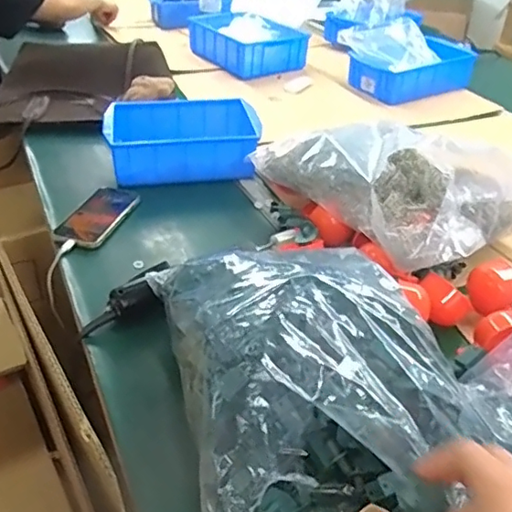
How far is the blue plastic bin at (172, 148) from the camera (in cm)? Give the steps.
Edge pixels: (102, 136), (262, 129)
Actual size: about 27.3 cm
Apparent size = sqrt((262 - 102)^2 + (136 - 129)^2) = 160 px
Focal length: about 560 px
Distance = focal length * actual size / apparent size = 560 * 27.3 / 160 = 95.5 cm
